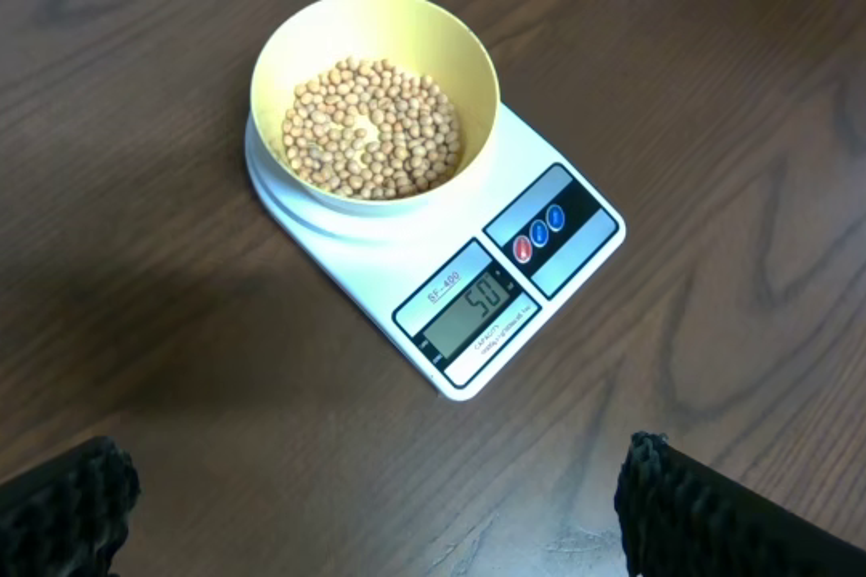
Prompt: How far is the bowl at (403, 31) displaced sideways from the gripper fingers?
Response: Right by 1.3 centimeters.

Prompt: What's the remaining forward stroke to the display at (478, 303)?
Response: Approximately 18.3 centimeters.

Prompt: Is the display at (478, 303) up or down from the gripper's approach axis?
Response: Down.

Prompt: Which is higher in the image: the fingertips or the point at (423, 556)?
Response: The fingertips.

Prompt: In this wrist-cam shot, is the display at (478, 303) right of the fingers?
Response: Yes.

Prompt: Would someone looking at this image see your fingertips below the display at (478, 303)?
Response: Yes.

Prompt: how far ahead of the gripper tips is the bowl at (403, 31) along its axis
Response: Approximately 25.2 centimeters.

